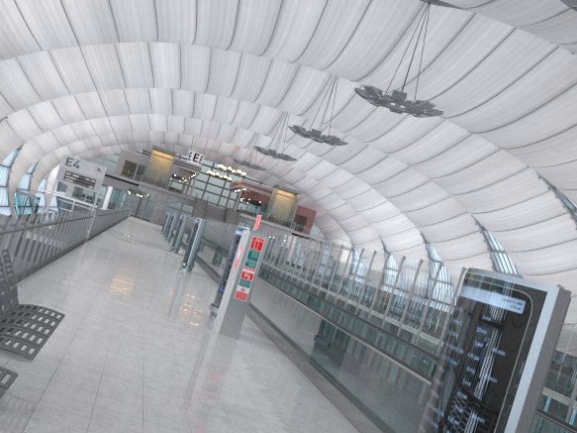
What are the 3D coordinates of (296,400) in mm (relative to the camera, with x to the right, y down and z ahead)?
(90, 2196, 10491)

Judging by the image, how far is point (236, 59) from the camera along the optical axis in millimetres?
59490

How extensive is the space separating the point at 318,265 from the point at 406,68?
81.9ft

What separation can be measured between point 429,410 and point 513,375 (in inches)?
28.1

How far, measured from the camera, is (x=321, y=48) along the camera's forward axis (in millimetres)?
45194

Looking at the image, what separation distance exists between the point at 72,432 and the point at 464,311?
2.91 meters

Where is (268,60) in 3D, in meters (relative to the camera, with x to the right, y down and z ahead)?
(-1.36, -10.45, 59.23)

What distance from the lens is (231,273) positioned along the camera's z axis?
51.4 feet

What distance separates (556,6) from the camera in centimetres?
2959

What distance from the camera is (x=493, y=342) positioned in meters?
4.51

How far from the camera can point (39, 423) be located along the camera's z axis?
599cm

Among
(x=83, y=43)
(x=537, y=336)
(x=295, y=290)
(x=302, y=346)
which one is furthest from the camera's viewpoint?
(x=83, y=43)

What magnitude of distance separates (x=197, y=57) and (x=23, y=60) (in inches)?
462

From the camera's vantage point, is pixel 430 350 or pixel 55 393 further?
pixel 430 350

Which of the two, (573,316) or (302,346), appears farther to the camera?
(302,346)

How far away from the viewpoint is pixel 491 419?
172 inches

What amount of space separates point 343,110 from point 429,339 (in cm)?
5072

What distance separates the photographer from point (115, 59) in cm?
5954

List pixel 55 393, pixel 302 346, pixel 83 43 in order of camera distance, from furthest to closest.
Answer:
pixel 83 43
pixel 302 346
pixel 55 393

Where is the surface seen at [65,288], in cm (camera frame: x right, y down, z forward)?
(-366, 119, 1417)

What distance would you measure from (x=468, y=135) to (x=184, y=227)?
86.0 ft

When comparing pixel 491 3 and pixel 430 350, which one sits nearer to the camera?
pixel 430 350

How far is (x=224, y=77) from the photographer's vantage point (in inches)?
2431
